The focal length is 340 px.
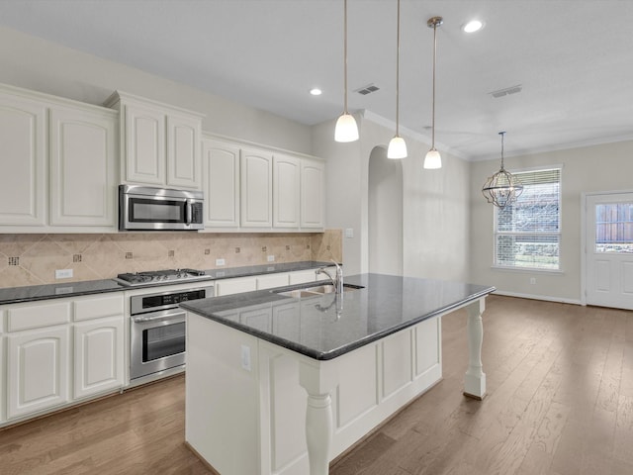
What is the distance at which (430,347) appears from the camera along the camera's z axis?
9.52 ft

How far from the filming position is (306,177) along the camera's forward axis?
4496 mm

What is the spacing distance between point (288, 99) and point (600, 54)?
303cm

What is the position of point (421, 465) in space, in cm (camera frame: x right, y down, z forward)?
(61, 133, 196)

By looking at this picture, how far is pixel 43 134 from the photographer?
2520 mm

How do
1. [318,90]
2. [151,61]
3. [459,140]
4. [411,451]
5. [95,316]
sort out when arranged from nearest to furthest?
1. [411,451]
2. [95,316]
3. [151,61]
4. [318,90]
5. [459,140]

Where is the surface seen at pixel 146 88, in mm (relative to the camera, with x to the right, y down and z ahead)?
(-1686, -1480, 3348)

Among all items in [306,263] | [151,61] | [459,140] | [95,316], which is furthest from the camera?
[459,140]

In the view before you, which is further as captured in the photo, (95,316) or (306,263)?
(306,263)

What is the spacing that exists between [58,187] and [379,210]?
4.24 m

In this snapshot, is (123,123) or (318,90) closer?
(123,123)

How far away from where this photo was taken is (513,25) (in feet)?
8.36

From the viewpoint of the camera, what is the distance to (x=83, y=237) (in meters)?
2.95

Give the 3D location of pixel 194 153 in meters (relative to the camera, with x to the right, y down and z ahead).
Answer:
(-1.20, -0.82, 3.30)

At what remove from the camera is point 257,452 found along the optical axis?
1581mm

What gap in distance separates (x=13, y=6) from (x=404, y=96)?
3510 millimetres

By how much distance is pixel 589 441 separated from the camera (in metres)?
2.16

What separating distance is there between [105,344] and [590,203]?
7384 millimetres

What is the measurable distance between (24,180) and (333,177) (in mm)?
3244

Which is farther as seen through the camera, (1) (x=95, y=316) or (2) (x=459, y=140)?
(2) (x=459, y=140)

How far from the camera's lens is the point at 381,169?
555 centimetres

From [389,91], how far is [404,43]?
987 mm

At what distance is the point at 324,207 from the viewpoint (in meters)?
4.76
